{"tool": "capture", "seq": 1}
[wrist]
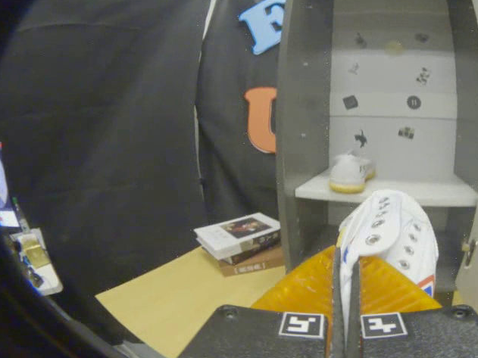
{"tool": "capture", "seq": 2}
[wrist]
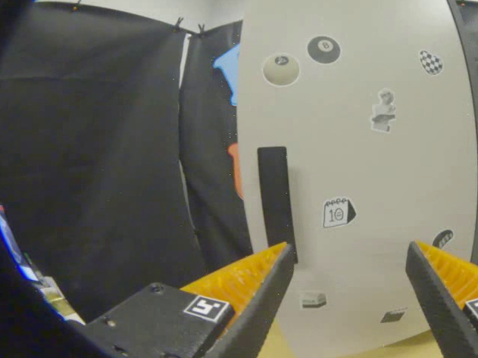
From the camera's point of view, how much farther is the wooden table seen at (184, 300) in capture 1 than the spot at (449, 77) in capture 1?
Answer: 194 millimetres.
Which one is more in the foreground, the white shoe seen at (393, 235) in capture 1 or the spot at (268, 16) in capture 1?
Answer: The white shoe seen at (393, 235) in capture 1.
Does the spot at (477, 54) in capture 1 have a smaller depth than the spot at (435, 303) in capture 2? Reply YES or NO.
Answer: NO.
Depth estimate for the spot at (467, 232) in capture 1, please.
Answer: 309 millimetres.
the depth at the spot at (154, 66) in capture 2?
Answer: 1018 millimetres.
